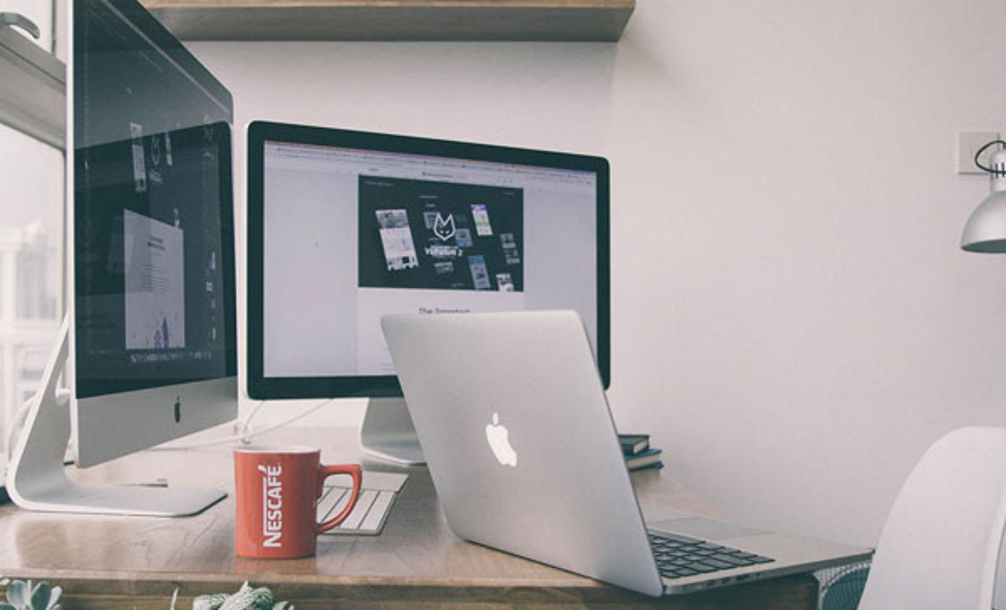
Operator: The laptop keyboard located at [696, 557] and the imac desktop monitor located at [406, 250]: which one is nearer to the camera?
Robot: laptop keyboard
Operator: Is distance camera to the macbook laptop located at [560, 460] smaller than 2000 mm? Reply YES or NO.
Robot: YES.
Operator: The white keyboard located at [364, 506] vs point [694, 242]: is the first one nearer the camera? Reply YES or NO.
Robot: YES.
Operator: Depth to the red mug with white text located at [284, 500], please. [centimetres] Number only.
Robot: 125.5
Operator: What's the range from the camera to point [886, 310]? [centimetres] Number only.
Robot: 242.1
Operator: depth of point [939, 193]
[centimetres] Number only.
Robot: 243.3
